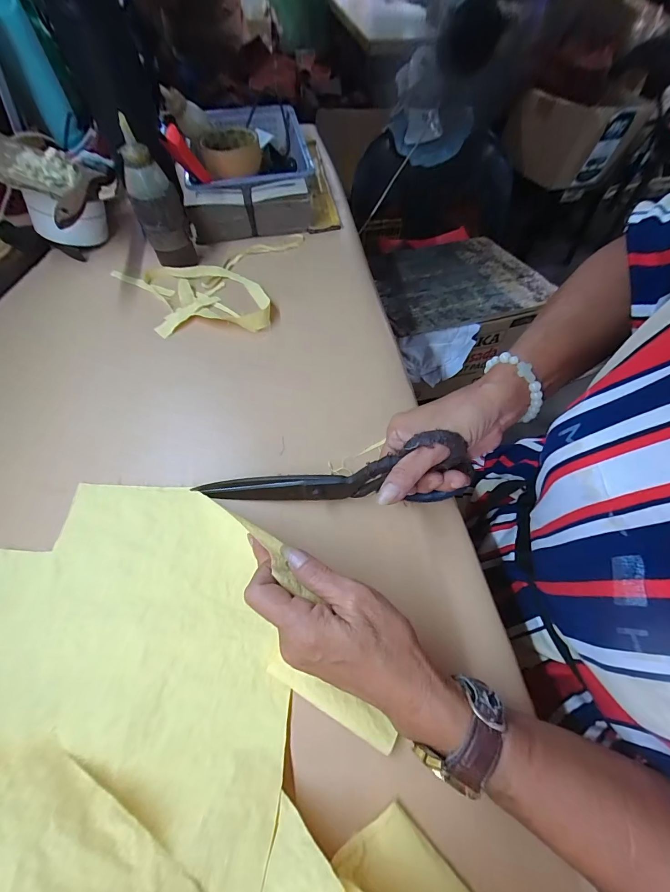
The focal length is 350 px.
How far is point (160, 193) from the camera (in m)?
0.388
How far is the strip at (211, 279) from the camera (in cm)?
43.7
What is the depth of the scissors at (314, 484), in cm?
28.9
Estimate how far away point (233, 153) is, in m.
0.483
